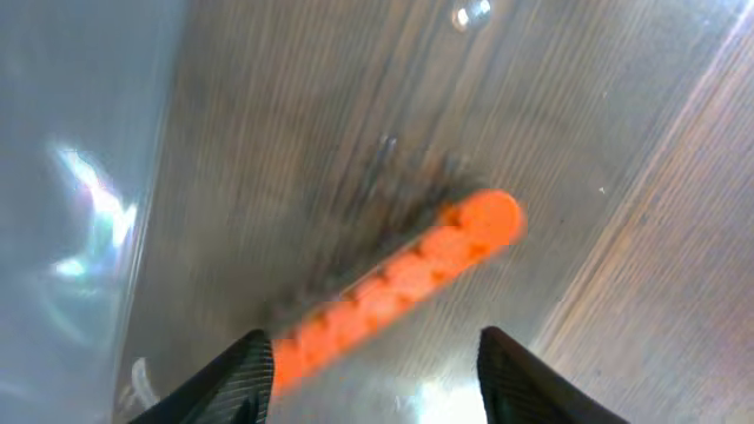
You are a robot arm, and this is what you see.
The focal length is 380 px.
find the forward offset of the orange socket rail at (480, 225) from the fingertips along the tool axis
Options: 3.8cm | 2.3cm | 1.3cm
3.8cm
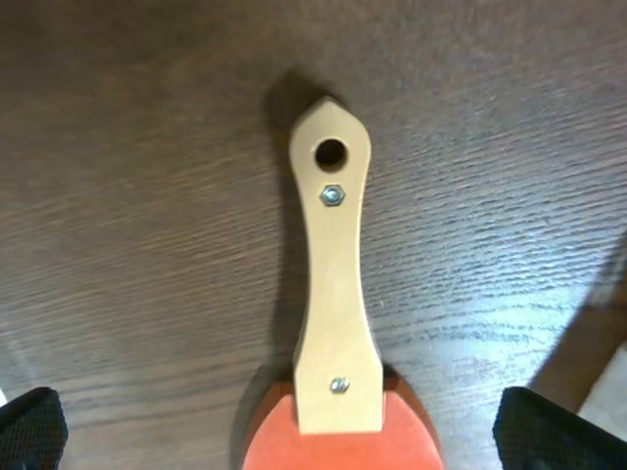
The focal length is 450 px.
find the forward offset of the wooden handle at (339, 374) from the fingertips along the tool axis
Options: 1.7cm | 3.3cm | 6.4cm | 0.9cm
6.4cm
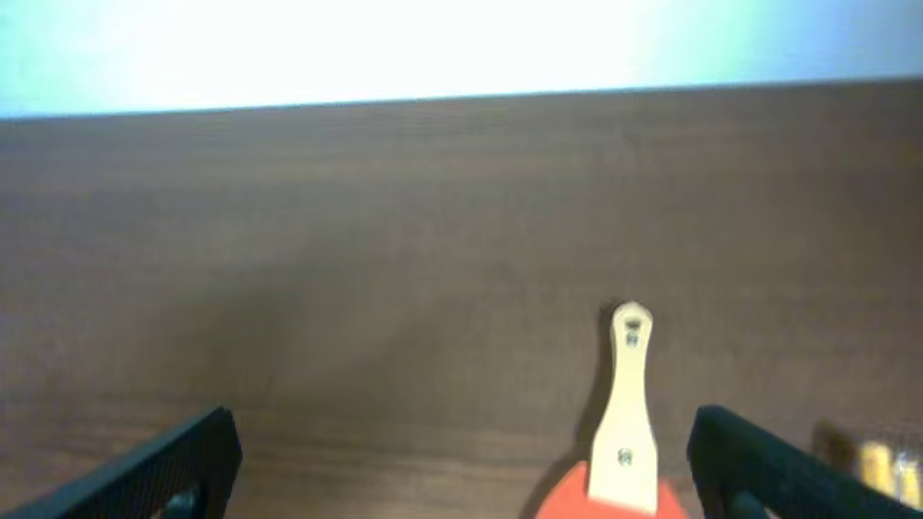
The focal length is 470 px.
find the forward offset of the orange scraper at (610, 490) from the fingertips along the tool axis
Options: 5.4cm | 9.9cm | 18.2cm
9.9cm
